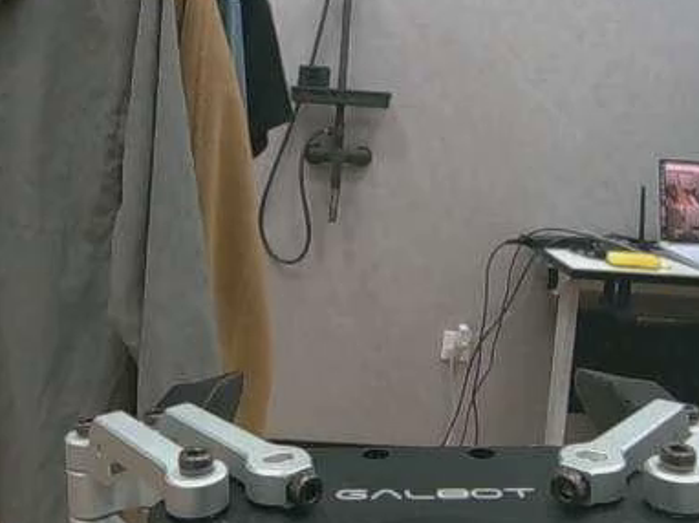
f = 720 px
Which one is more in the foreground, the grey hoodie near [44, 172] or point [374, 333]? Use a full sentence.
In this photo, of the grey hoodie near [44, 172] and point [374, 333], the one closer to the camera is the grey hoodie near [44, 172].
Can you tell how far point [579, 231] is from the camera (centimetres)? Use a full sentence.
Seen from the camera, point [579, 231] lies at a depth of 214.9 centimetres.
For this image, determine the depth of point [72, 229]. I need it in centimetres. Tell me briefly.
Point [72, 229] sits 67.7 centimetres from the camera.
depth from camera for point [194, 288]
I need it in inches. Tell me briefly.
Point [194, 288] has a depth from the camera of 25.3 inches.
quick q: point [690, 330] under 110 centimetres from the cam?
No.
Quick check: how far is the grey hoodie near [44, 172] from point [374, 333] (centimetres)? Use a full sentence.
distance from the grey hoodie near [44, 172] to point [374, 333] is roughly 161.7 centimetres
